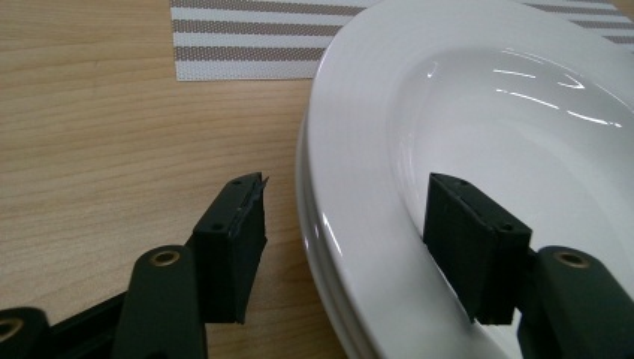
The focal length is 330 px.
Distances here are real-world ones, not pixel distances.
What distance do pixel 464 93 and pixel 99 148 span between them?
0.163 metres

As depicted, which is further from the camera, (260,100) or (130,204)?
(260,100)

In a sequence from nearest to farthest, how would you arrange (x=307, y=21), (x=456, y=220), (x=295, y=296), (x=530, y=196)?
(x=456, y=220)
(x=295, y=296)
(x=530, y=196)
(x=307, y=21)

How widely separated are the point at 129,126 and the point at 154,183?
0.102 ft

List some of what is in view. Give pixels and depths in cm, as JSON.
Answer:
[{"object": "plates", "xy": [485, 112], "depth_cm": 15.9}]

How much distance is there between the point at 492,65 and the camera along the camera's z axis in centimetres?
15.3

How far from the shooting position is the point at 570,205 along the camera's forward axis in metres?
0.155

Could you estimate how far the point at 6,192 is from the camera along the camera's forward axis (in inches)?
4.50

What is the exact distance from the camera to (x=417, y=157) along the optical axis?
138 mm

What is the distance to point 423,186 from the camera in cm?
12.9

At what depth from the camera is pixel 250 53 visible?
17.9cm

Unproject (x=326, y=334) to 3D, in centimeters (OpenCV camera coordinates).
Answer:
(0.3, 5.5, 11.5)

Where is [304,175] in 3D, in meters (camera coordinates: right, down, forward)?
(-0.004, -0.001, 0.094)

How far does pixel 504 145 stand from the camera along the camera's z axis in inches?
6.25

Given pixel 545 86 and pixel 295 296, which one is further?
pixel 545 86

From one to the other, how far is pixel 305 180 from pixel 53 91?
12.5 cm

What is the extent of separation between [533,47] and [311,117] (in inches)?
5.10

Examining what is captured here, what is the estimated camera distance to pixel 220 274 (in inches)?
2.69
